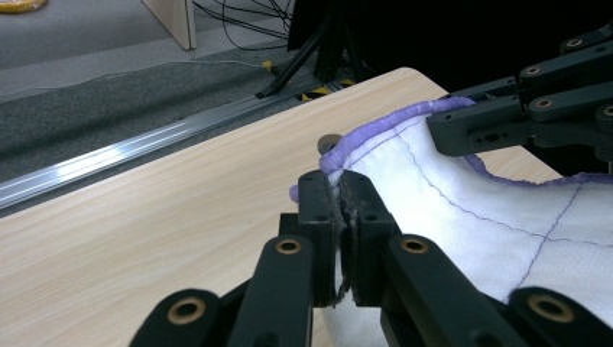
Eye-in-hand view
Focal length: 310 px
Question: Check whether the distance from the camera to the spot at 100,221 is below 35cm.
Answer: Yep

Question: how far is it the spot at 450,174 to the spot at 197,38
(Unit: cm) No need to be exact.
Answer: 166

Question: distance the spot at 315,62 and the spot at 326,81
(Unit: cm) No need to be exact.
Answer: 14

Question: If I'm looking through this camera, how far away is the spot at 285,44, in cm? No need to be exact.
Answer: 165

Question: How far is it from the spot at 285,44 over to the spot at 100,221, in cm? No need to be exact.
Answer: 156

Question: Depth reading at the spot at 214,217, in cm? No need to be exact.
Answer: 30

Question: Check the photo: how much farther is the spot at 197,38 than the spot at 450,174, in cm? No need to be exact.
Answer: 139

